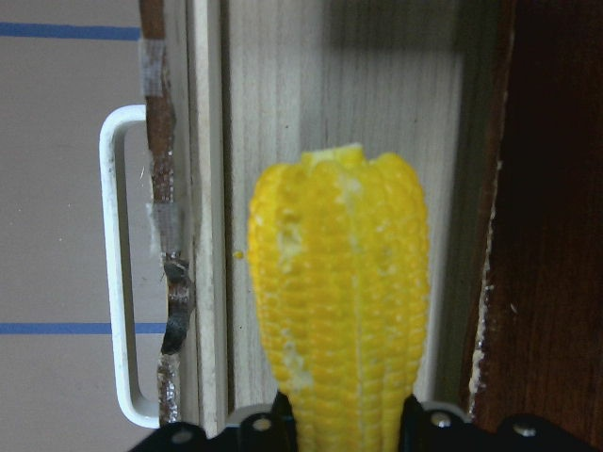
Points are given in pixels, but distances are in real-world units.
distance from the point at (235, 309) to the point at (167, 414)? ~0.058 meters
Which is the closer of the two, the point at (179, 171) or the point at (60, 87)? The point at (179, 171)
How far does the camera sit from the point at (235, 309)? ~0.231 meters
0.1 meters: is the point at (188, 134) farther than that from the camera? (Y/N) Y
Give the depth of the point at (167, 414) relative to the camera. ~0.200 meters
please estimate depth for the point at (364, 368) ~0.115 meters
